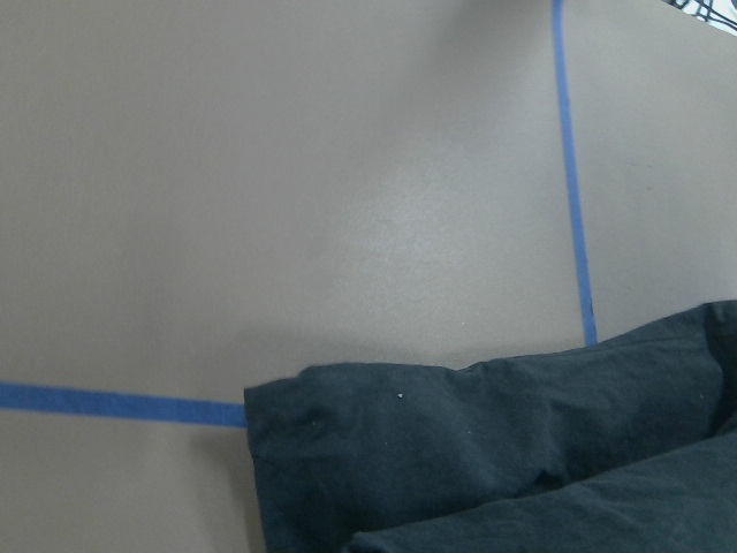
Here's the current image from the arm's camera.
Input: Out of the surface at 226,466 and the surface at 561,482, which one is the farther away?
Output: surface at 561,482
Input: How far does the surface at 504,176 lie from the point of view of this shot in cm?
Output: 34.0
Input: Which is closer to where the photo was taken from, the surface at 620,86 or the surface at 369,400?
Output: surface at 369,400
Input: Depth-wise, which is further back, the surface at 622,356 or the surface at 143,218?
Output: surface at 622,356
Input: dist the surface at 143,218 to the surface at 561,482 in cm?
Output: 24.1
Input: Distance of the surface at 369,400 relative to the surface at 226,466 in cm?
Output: 6.6
